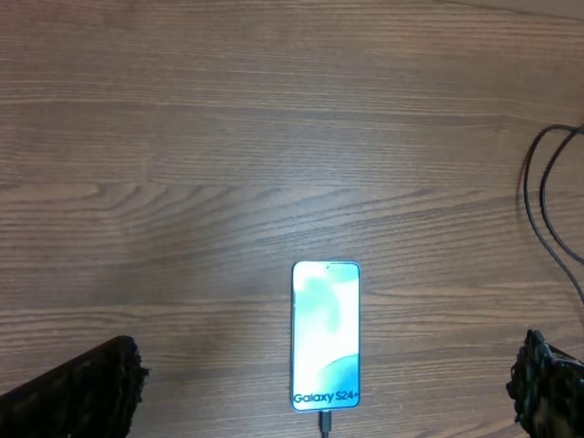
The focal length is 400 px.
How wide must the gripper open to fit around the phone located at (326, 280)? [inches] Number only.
2.9
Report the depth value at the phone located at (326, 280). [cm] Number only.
43.9
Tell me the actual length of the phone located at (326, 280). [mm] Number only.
157
